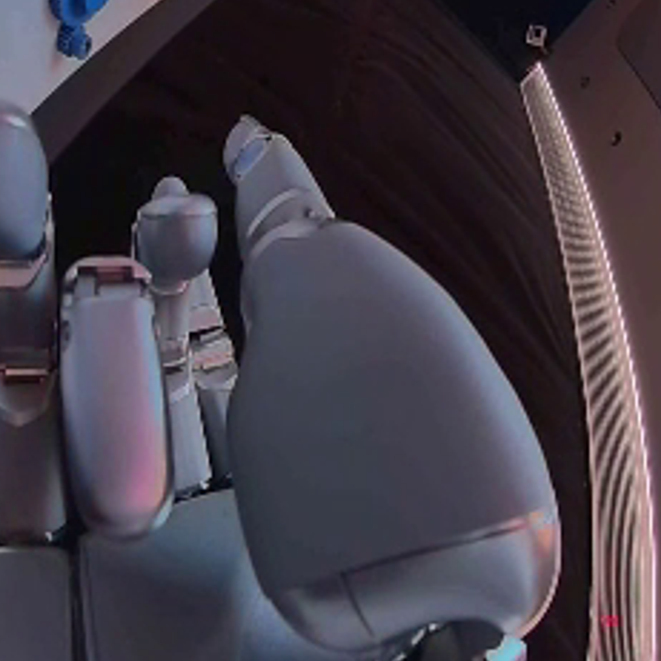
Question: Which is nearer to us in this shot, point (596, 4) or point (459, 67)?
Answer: point (459, 67)

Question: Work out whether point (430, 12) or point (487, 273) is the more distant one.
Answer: point (430, 12)

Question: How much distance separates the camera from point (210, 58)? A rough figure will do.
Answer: roughly 0.8 m

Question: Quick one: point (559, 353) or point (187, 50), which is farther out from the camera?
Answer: point (559, 353)

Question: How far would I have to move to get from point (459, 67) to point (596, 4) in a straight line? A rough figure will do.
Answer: roughly 1.7 m

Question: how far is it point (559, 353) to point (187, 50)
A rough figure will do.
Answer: roughly 1.6 m

